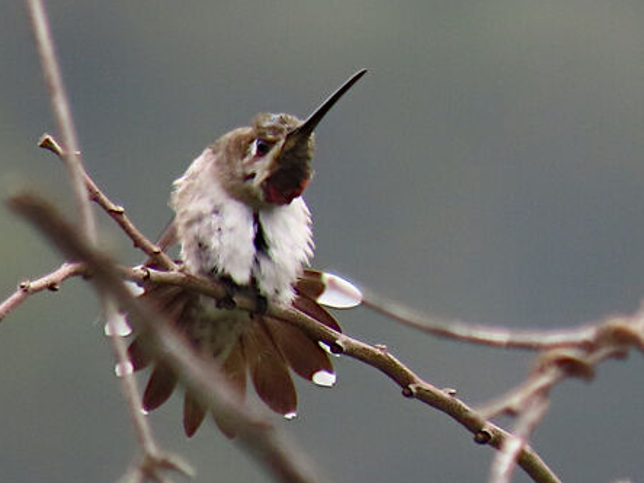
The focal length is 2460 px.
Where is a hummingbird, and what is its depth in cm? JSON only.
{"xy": [247, 259], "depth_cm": 46.1}
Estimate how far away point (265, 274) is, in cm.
46.1
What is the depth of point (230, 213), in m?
0.476
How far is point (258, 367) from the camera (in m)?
0.448
